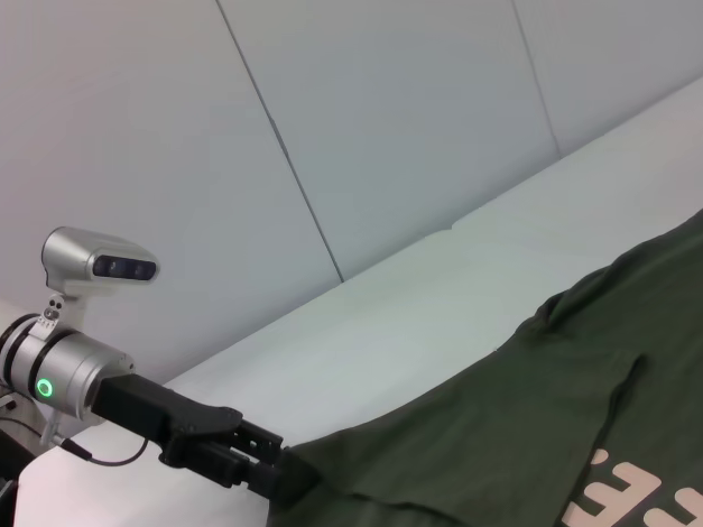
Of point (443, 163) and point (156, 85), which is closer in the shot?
point (156, 85)

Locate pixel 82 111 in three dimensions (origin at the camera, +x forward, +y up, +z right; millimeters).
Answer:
(762, 168, -297)

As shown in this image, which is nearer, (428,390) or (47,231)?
(428,390)

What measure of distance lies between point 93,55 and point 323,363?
1.385 ft

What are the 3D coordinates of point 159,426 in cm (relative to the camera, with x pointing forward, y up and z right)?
(47.3, -11.3, -13.2)

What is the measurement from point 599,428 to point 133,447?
1.551 ft

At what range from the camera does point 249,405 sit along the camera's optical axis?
2.213ft

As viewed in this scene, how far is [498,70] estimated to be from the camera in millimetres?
939

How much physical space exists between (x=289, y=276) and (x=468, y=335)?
1.095 ft

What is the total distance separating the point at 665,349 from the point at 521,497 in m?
0.158

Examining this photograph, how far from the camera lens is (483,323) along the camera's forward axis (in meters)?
0.622

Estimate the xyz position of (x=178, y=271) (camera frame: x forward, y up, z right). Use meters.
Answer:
(0.834, -0.010, -0.211)

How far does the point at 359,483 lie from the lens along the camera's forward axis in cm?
47.3

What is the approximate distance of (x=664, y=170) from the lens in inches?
30.74

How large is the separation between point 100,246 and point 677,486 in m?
0.401

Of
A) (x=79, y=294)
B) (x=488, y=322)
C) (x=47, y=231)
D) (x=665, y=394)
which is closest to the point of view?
(x=665, y=394)

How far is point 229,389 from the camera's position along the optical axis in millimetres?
732

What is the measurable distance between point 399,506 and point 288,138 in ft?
1.743

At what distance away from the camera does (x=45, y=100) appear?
0.746 metres

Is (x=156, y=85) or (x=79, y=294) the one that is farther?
(x=156, y=85)

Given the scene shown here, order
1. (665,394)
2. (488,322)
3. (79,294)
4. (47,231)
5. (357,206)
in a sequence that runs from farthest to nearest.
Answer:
(357,206), (47,231), (488,322), (79,294), (665,394)

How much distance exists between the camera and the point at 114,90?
771 millimetres

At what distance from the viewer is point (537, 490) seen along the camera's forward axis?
0.398 m
